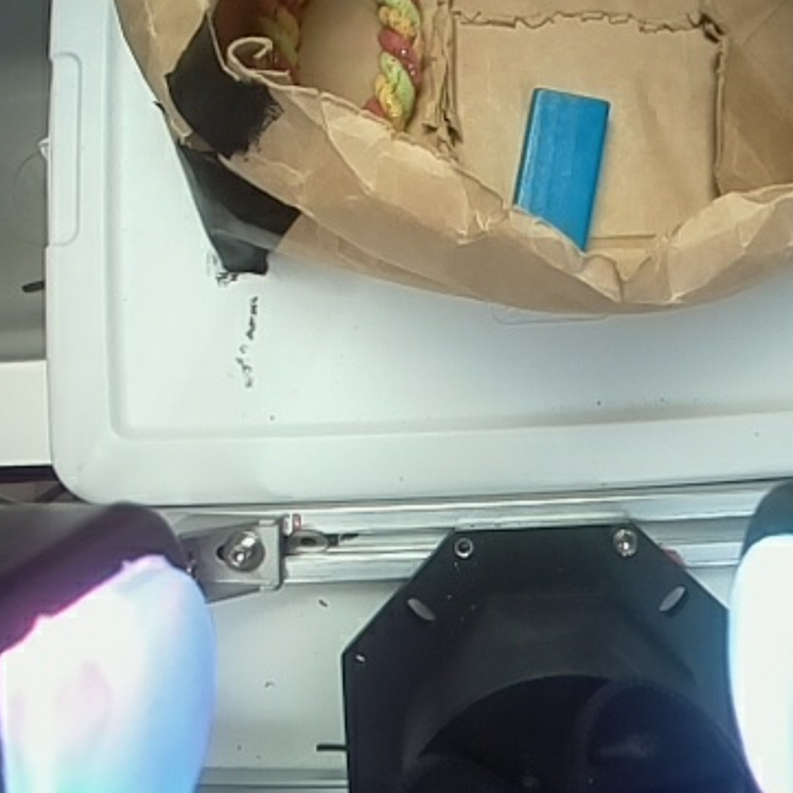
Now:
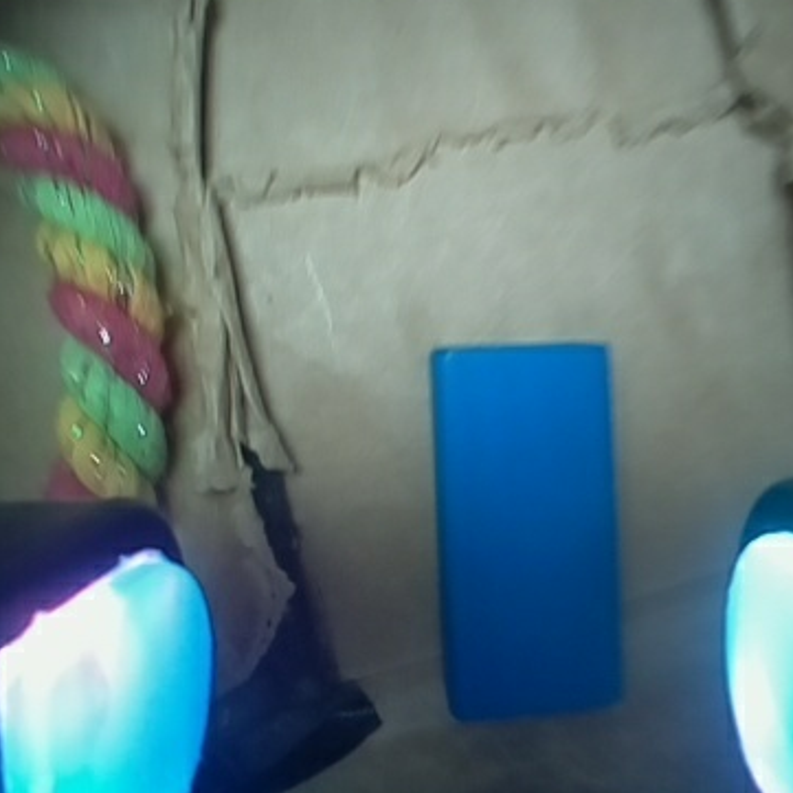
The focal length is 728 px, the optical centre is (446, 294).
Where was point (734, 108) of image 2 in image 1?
[700, 24]
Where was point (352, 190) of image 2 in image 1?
[512, 26]
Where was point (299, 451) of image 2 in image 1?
[464, 132]
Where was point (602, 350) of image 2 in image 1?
[608, 104]
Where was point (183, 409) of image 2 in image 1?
[420, 98]
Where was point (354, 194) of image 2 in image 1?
[513, 28]
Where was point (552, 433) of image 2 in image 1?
[577, 133]
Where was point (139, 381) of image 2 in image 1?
[411, 73]
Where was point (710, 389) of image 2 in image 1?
[659, 149]
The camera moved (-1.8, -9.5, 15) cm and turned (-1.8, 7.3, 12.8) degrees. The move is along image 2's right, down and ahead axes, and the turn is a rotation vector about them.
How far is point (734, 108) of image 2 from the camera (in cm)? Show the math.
Match in image 1: (700, 24)
Lens distortion: small
Corrected for the turn = (700, 24) rotated by (1.8, -7.3, -12.8) degrees = (537, -32)
Disparity in x = 537 - 734 = -197 px
Pixels from centre = 537 - 446 = 91 px
Depth = (focal length × move right - pixels from centre × move ahead) / disparity = (728 × (-1.8) - 91 × 15) / (-197) = (-1310.4 - 1365) / (-197) = -2675.4 / (-197) = 13.6 cm
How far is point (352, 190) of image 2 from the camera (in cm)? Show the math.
Match in image 1: (512, 26)
Lens distortion: small
Corrected for the turn = (512, 26) rotated by (1.8, -7.3, -12.8) degrees = (356, 2)
Disparity in y = 2 - 190 = -188 px
Pixels from centre = 2 - 294 = -292 px
Depth = (focal length × move down - pixels from centre × move ahead) / disparity = (728 × (-9.5) - (-292) × 15) / (-188) = (-6916 - (-4380)) / (-188) = -2536 / (-188) = 13.5 cm
